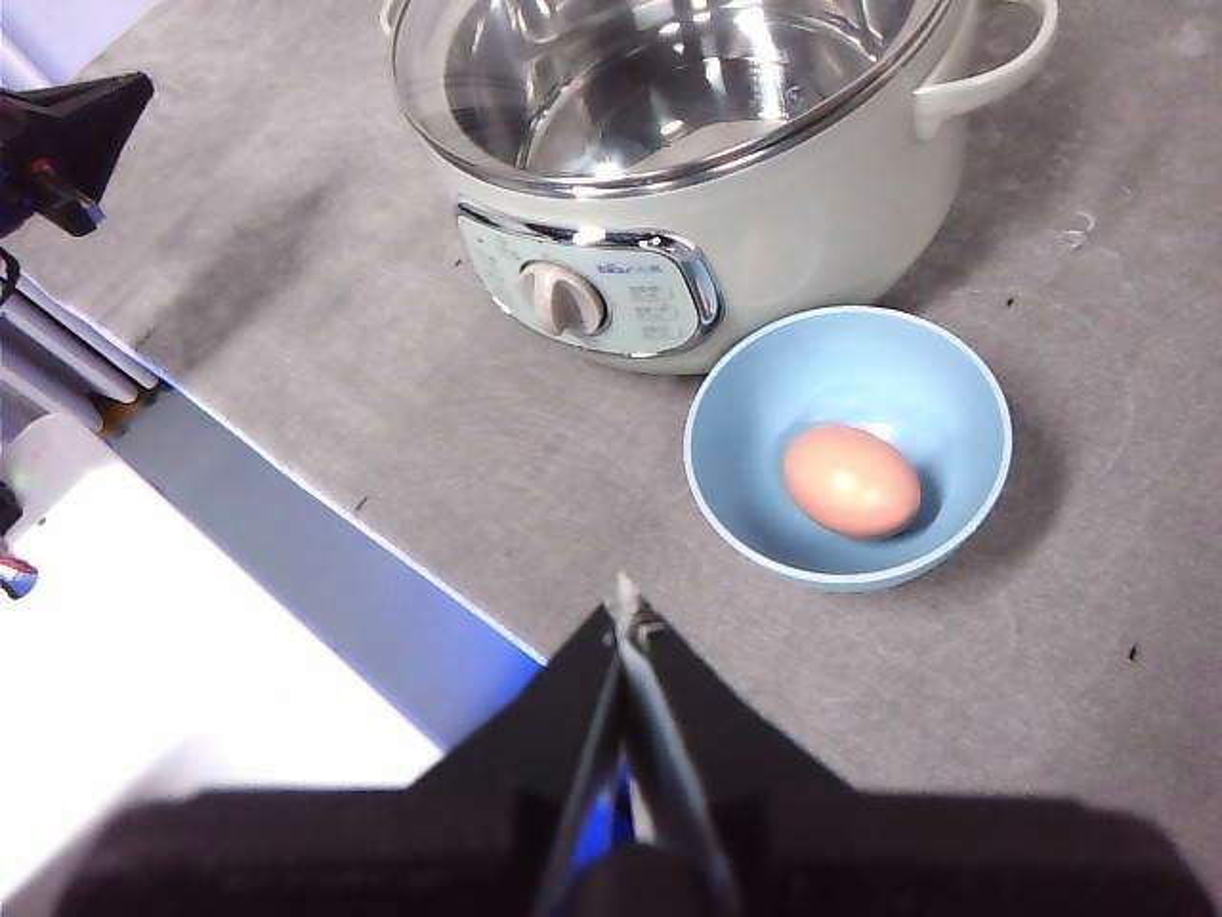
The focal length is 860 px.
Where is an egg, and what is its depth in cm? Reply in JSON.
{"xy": [850, 478], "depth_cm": 33.8}
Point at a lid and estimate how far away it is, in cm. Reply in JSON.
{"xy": [545, 96], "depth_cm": 44.6}
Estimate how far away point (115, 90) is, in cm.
42.3
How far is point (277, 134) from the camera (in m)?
0.616
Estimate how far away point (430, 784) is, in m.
0.077
